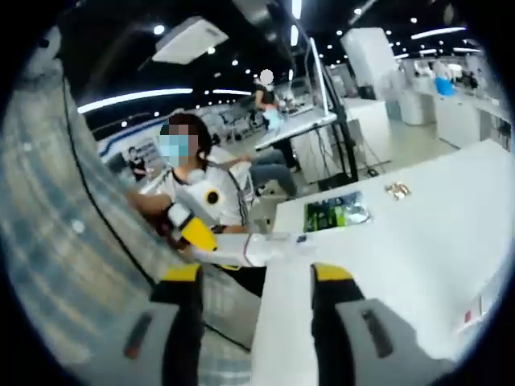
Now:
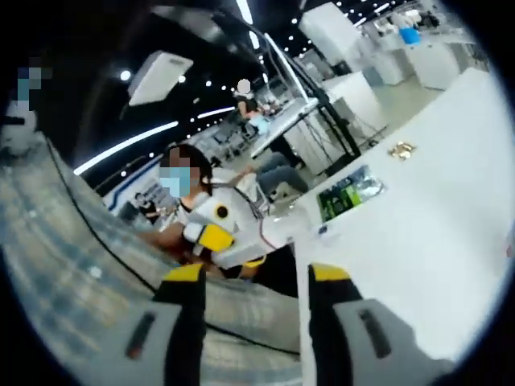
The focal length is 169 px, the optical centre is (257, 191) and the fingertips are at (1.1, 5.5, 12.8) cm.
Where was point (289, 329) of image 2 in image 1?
[247, 324]
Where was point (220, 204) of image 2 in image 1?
[213, 189]
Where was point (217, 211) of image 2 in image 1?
[208, 196]
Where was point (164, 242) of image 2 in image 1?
[148, 209]
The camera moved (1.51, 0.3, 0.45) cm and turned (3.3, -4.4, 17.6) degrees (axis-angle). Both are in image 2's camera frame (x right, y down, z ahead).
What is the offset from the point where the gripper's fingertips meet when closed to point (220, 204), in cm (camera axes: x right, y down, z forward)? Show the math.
Same point in image 1: (213, 189)
Lens distortion: too large to triangulate
Depth by eye ≈ 29.0 cm
Right of the camera = (x − centre x) × depth ÷ focal length = (220 − 257) × 29.0 ÷ 169 = -6.3 cm
Down from the camera = (y − centre y) × depth ÷ focal length = (204 − 191) × 29.0 ÷ 169 = 2.2 cm
Offset = (right, down, depth) − fingertips = (-6.3, 2.2, 29.0) − (1.1, 5.5, 12.8) = (-7.4, -3.3, 16.2) cm
Between the fingers? no
